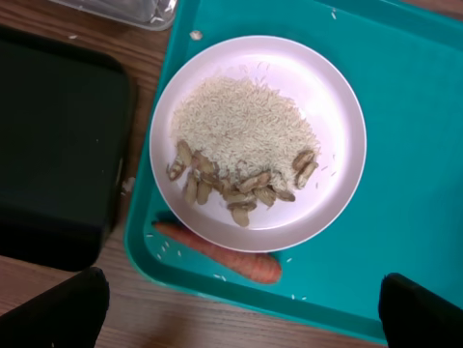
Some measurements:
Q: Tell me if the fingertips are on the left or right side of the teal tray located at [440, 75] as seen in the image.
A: left
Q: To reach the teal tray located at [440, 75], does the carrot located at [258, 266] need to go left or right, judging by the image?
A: right
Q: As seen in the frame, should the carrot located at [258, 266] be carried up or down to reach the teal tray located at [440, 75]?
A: up
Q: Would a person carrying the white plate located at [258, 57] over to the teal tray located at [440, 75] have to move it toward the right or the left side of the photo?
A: right
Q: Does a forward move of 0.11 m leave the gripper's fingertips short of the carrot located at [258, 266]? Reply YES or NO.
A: YES
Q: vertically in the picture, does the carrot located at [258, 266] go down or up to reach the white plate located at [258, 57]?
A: up
